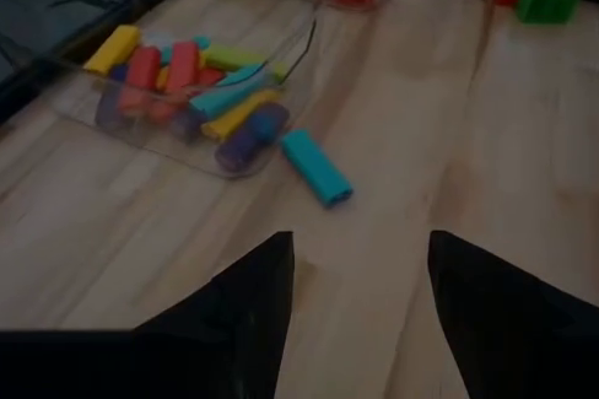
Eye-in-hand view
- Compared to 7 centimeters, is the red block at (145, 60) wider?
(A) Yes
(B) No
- (B) No
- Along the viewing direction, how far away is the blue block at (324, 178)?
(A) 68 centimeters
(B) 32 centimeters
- (B) 32 centimeters
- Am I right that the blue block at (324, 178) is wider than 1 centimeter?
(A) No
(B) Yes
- (B) Yes
